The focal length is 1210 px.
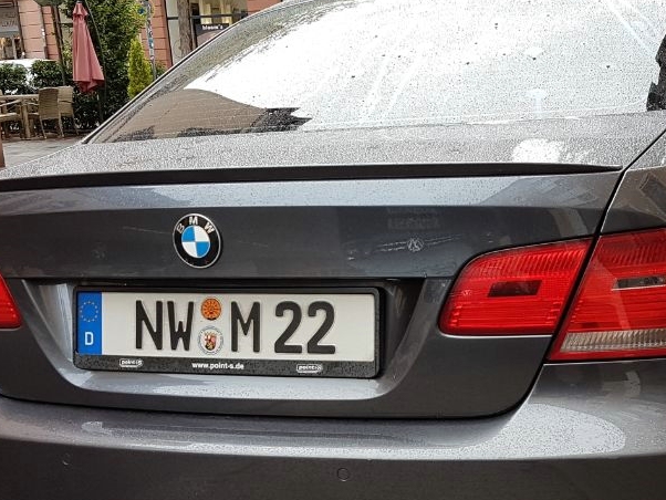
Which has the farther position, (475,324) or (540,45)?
(540,45)

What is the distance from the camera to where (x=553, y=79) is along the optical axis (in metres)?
2.65

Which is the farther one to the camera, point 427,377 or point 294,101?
point 294,101

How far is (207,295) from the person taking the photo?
2.19 metres

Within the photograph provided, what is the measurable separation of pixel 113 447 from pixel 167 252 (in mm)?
365

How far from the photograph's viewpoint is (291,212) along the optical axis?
209 cm

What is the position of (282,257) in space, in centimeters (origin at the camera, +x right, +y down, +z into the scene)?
(-8, 1, 209)

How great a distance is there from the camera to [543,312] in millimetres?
1961

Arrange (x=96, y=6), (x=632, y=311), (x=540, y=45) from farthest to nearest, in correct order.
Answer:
(x=96, y=6) → (x=540, y=45) → (x=632, y=311)

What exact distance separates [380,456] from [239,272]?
41cm

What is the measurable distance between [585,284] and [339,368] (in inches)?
17.6

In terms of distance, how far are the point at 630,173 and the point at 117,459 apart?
3.38 feet

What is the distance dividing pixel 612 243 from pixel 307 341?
0.55 meters

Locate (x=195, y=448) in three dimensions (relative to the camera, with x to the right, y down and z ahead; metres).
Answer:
(-0.24, 0.35, 2.13)

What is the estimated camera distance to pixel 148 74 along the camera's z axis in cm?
2192

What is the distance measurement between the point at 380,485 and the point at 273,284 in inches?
15.6

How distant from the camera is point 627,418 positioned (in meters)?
1.93

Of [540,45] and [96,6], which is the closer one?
[540,45]

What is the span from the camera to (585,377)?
1955 millimetres

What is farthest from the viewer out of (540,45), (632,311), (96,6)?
(96,6)

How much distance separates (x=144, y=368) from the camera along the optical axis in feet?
7.39

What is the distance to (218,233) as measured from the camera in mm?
2136

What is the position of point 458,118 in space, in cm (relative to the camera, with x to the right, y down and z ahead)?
(26, -27, 249)
